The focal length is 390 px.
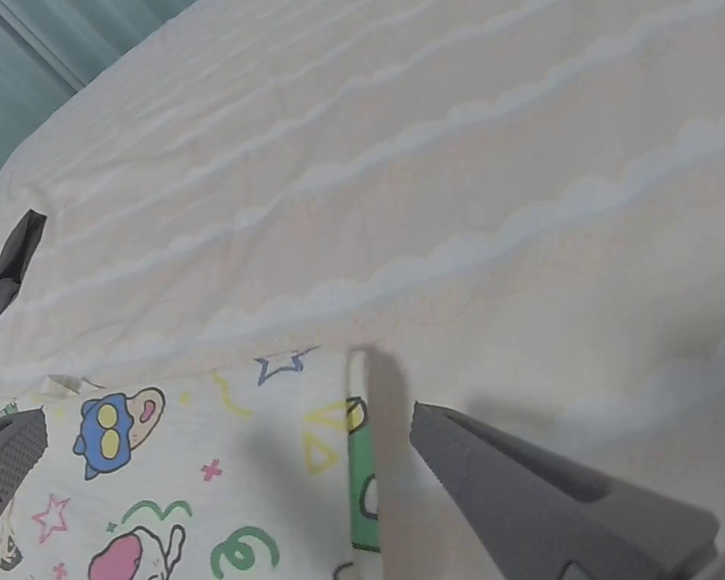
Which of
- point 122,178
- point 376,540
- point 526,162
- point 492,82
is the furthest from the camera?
point 122,178

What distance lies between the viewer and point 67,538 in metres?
0.119

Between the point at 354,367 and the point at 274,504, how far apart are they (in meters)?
0.051

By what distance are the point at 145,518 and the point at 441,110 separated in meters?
0.236

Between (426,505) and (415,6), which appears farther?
(415,6)

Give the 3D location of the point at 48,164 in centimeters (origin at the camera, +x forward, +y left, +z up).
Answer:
(57.6, 61.6, 24.3)

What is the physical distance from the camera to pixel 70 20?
925 millimetres

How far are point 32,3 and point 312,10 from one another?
1388 mm

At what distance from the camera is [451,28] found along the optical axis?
0.245 metres

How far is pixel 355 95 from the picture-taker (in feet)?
0.819

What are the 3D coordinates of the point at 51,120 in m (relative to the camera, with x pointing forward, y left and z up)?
(0.916, 0.997, 0.550)

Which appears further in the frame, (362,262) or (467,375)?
(362,262)

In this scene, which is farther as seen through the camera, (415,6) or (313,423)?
(415,6)

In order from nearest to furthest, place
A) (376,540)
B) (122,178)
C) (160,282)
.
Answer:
(376,540)
(160,282)
(122,178)

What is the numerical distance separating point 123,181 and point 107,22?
125.1 centimetres

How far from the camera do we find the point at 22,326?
0.906 ft

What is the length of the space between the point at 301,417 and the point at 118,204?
309 millimetres

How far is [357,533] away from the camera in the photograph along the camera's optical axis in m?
0.107

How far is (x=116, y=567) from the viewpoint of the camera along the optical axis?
0.109 metres

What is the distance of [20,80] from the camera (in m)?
1.026

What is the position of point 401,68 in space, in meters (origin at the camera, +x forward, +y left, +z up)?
(0.245, -0.035, 0.146)

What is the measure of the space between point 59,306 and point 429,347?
11.72 inches

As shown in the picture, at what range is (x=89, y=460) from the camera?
0.139 metres
